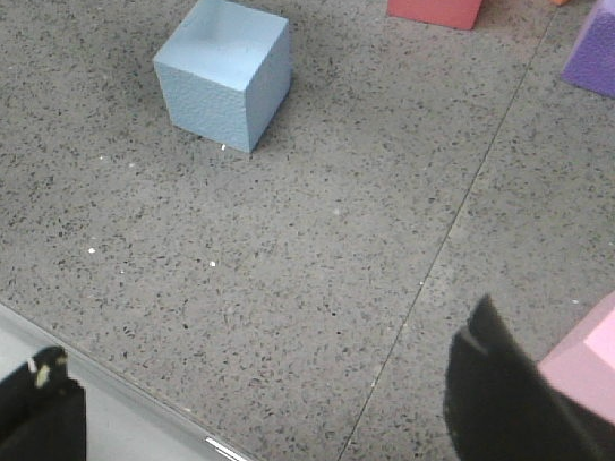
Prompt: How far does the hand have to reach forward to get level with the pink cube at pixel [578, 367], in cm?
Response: Approximately 10.8 centimetres

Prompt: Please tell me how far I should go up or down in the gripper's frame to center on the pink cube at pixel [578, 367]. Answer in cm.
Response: Down 6.9 centimetres

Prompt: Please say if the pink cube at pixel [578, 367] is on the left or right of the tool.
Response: Right

